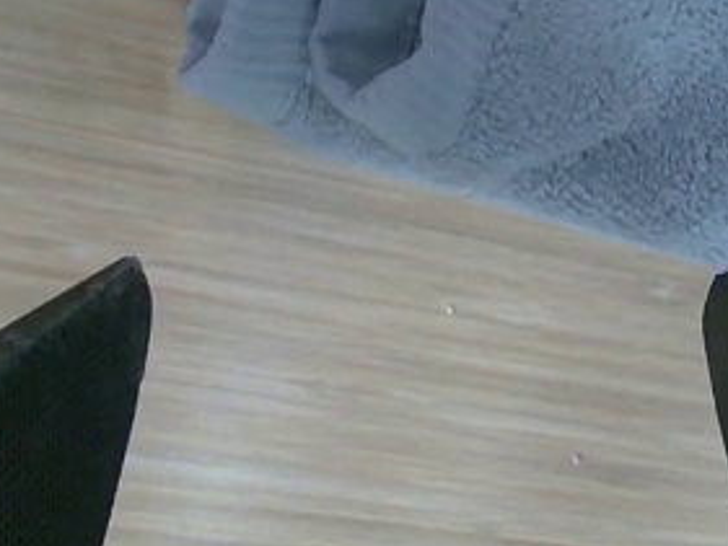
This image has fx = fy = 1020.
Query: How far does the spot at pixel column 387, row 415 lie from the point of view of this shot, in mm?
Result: 217 millimeters
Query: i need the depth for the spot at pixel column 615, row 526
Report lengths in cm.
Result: 24.3 centimeters
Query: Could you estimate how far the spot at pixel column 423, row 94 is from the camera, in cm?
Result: 15.4 centimeters
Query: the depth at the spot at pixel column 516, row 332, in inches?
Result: 8.1 inches
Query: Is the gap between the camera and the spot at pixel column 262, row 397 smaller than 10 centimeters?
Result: nope
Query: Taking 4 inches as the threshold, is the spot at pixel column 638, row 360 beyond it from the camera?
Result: yep
